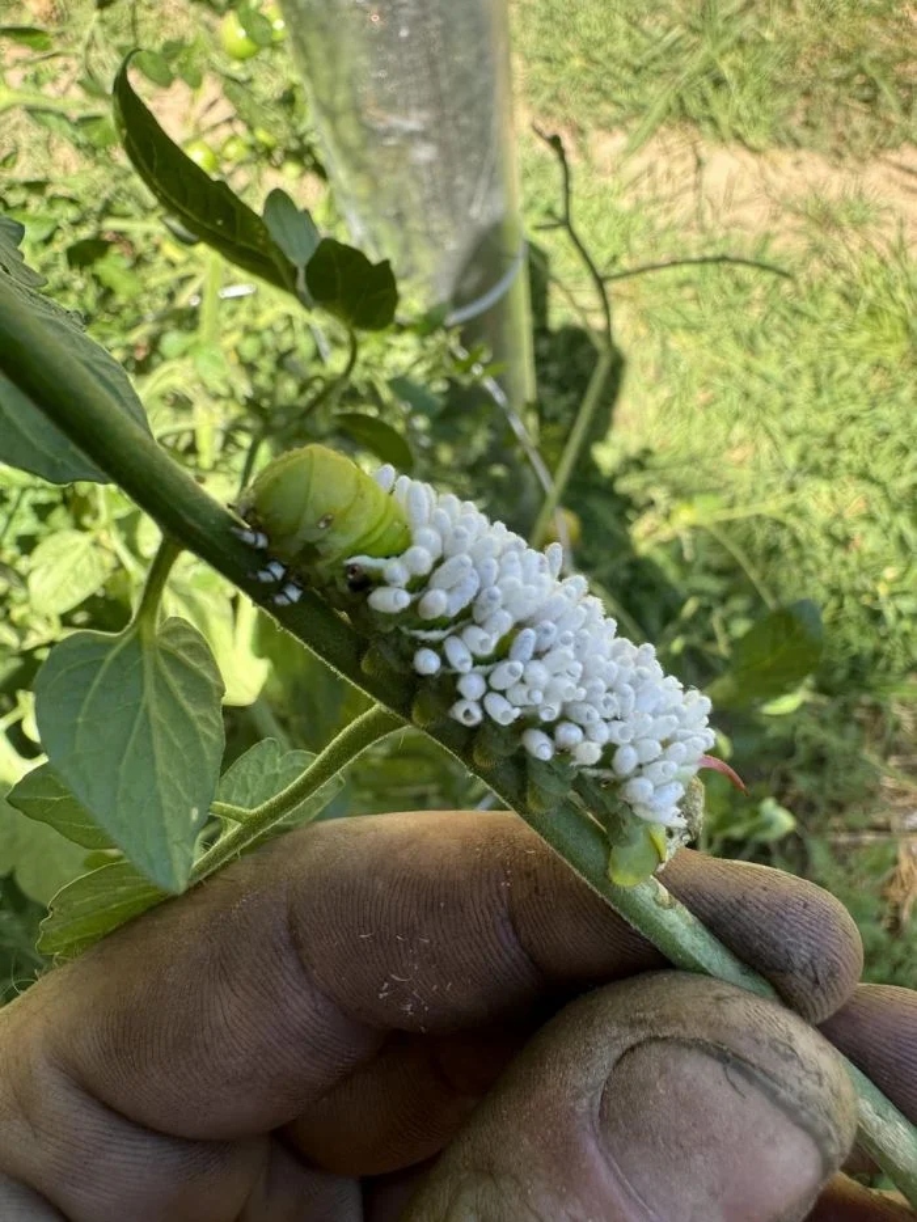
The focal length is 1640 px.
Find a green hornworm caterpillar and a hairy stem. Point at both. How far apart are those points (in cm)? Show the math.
Green hornworm caterpillar: at (484, 630), depth: about 15.4 cm
Hairy stem: at (299, 789), depth: about 16.7 cm
Difference across the image: about 2.5 cm
Depth difference = 16.7 - 15.4 = 1.3 cm
Distance = sqrt(difference across the image^2 + depth difference^2) = sqrt(2.5^2 + 1.3^2) = 2.8 cm
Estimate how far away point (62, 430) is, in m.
0.137
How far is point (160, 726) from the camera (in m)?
0.140
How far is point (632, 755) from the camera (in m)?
0.160
